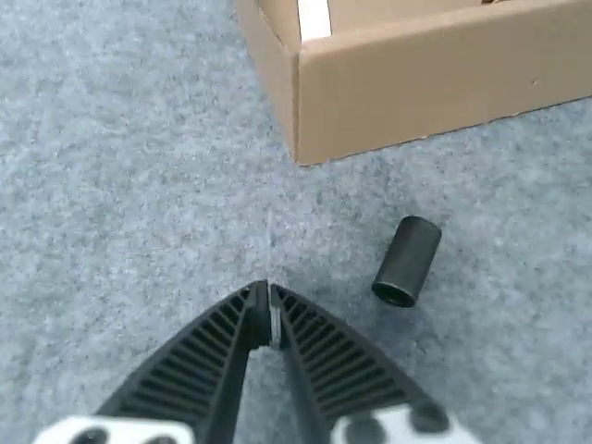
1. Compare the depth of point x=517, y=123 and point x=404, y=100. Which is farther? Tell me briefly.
Point x=517, y=123 is farther.
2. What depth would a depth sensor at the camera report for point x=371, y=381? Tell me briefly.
That's 8.8 cm.
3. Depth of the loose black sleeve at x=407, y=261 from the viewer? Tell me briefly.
Around 16.4 cm.
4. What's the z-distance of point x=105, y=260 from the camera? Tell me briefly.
It's roughly 18.0 cm from the lens.
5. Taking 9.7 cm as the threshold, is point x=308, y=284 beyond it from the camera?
Yes
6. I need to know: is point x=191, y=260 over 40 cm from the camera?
No
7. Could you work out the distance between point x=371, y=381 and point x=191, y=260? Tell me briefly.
Straight line: 11.2 cm.
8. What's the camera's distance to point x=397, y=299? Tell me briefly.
17.0 cm.
